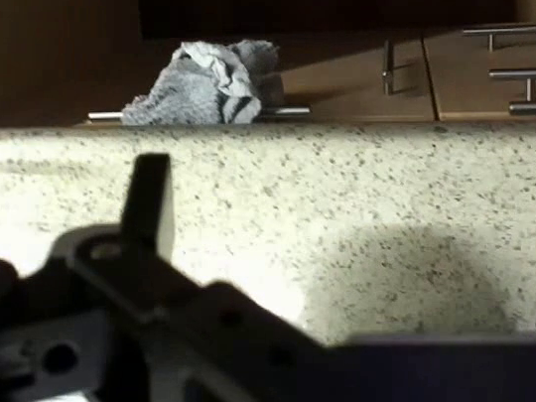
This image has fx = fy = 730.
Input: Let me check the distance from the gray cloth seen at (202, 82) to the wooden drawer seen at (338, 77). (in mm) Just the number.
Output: 293
